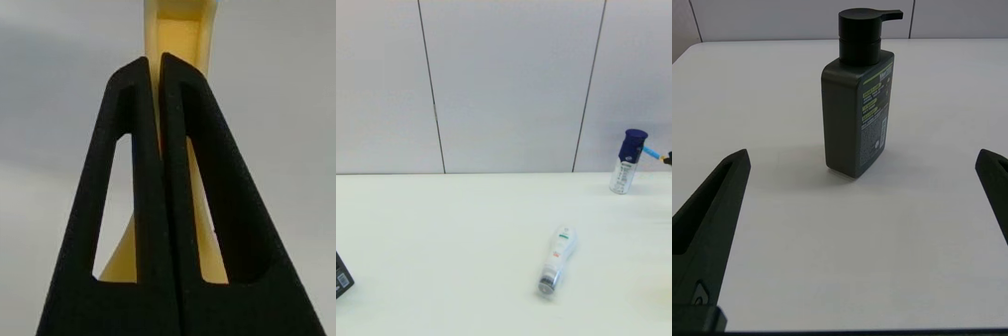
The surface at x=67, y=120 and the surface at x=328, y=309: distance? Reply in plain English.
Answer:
Measured in 3D, the distance from the surface at x=67, y=120 to the surface at x=328, y=309 is 5.4 in.
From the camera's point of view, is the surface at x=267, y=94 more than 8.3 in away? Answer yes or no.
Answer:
Yes.
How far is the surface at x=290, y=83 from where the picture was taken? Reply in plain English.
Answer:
The z-distance from the camera to the surface at x=290, y=83 is 11.9 in.
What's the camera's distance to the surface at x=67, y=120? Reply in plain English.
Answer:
The camera is separated from the surface at x=67, y=120 by 10.8 in.
